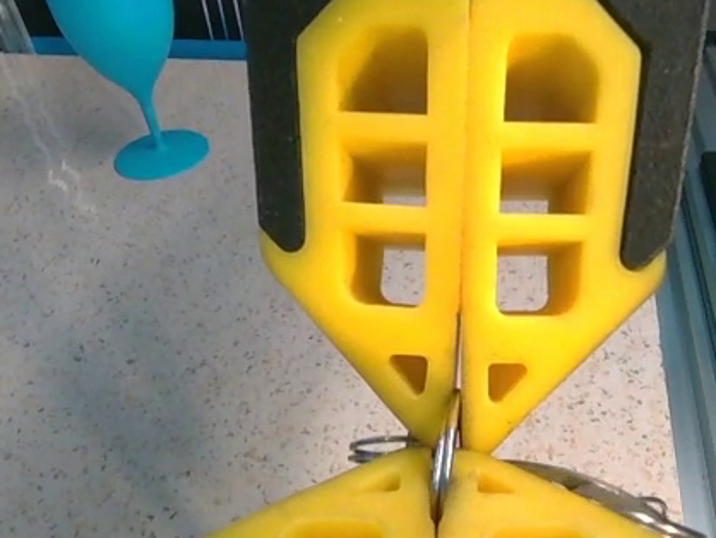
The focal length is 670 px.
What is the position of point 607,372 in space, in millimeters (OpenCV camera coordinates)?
(130, 54, 339)

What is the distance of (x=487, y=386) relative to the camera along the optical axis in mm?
86

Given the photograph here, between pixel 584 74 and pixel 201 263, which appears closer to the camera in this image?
pixel 584 74

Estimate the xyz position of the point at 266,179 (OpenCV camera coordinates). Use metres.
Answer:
(-0.011, -0.011, 0.083)

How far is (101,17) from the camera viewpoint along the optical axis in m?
0.444

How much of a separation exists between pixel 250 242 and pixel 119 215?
110 mm

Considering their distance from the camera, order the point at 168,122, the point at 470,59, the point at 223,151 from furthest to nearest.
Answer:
the point at 168,122 > the point at 223,151 > the point at 470,59

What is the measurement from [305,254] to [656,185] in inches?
1.72

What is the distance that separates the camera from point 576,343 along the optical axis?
0.083 m

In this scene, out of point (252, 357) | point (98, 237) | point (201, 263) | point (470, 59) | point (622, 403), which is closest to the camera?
point (470, 59)

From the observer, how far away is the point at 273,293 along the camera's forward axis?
0.415 meters

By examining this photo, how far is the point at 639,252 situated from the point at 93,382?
13.93 inches

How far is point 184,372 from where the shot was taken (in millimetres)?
376

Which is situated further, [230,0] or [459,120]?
[230,0]

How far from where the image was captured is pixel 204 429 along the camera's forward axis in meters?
0.346

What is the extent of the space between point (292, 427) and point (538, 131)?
11.28 inches

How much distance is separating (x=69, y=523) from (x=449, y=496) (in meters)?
0.290

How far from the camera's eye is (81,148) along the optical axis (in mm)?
579

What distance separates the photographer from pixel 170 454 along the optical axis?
0.336 metres

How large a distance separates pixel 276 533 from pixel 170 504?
26.9 cm

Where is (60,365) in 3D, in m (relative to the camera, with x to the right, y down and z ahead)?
(-0.164, 0.054, 0.391)

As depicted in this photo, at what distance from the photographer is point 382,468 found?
85 mm

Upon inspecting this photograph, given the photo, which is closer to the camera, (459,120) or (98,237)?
(459,120)
